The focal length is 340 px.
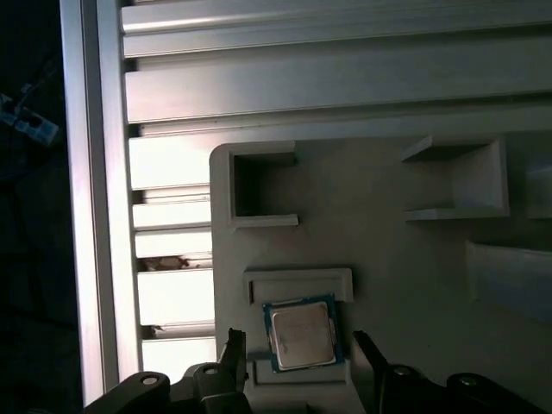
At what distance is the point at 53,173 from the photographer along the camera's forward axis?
1045 millimetres

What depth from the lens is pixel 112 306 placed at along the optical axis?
0.201 meters

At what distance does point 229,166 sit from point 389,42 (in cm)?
12.5

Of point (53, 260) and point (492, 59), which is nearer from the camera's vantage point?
point (492, 59)

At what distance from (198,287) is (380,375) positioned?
120 mm

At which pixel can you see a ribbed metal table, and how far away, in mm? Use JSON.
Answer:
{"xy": [303, 77], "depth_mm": 199}

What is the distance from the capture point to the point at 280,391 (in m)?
0.187

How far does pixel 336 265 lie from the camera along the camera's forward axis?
0.189 meters

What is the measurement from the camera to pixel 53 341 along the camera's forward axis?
3.425 ft

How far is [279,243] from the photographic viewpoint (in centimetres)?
19.0

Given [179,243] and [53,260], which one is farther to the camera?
[53,260]

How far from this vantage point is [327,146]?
0.625ft

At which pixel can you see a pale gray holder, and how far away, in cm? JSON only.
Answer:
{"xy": [388, 260], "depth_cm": 18.8}

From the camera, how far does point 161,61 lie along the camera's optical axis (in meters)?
0.203

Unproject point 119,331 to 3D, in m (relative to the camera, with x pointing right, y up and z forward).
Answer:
(-0.092, -0.071, 0.200)

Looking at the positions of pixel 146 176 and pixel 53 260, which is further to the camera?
pixel 53 260

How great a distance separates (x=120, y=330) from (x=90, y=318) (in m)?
0.018

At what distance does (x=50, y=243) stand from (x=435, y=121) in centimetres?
116.5

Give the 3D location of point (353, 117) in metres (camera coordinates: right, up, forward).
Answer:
(0.045, 0.055, 0.198)
